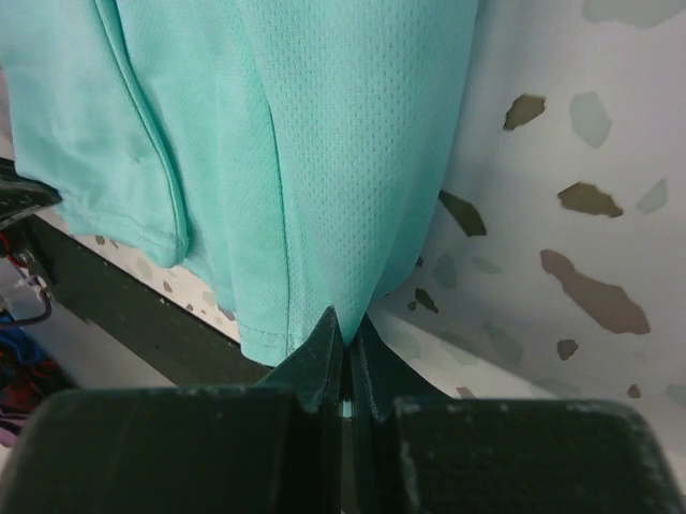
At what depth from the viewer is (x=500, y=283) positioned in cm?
11.9

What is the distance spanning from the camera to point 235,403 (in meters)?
0.03

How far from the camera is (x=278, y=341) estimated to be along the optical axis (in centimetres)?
15.9

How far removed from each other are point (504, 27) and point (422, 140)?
2.8 centimetres

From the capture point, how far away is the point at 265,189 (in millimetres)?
137

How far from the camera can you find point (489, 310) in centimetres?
12.7

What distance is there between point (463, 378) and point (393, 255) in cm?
6.0

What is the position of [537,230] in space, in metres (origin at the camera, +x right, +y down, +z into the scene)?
(0.046, -0.008, 0.104)

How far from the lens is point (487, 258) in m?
0.12

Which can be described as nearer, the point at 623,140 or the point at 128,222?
the point at 623,140

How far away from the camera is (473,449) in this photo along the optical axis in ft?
0.10

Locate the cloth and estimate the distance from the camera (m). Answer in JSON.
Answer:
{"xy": [322, 139], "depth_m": 0.100}

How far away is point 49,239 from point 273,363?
0.31m

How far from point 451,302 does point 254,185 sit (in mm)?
74

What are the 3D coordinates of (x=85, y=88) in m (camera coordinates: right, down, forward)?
(-0.114, -0.075, 0.178)

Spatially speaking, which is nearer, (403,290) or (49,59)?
(403,290)

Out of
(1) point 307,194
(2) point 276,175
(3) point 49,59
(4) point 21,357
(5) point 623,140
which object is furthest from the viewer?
(4) point 21,357

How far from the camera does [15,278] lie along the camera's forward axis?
527 millimetres
